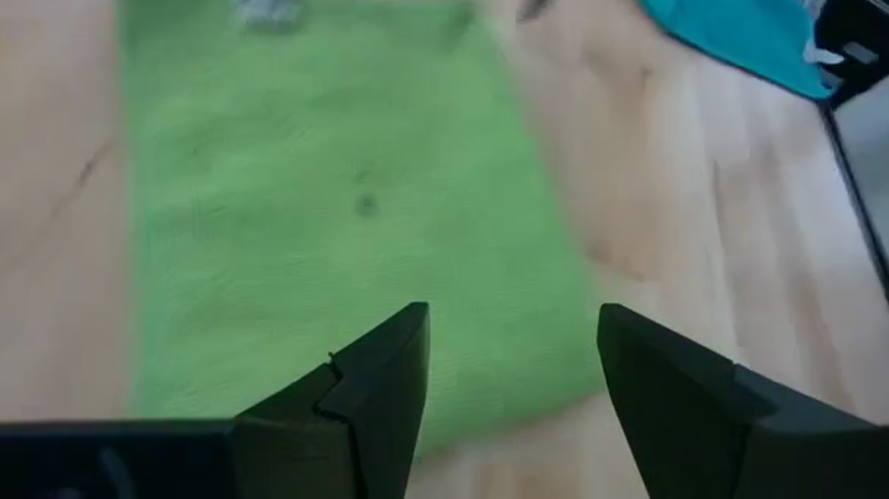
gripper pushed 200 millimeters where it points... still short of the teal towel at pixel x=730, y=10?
yep
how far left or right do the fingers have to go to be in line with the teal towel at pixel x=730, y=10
right 200 millimeters
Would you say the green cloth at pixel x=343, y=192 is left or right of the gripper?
left
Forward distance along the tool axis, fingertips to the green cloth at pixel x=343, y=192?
82 millimeters
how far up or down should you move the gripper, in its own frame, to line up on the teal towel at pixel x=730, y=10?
up 101 millimeters
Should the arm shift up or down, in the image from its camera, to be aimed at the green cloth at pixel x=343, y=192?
up
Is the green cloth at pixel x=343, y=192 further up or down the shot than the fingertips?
up
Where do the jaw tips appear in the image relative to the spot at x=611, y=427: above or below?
above
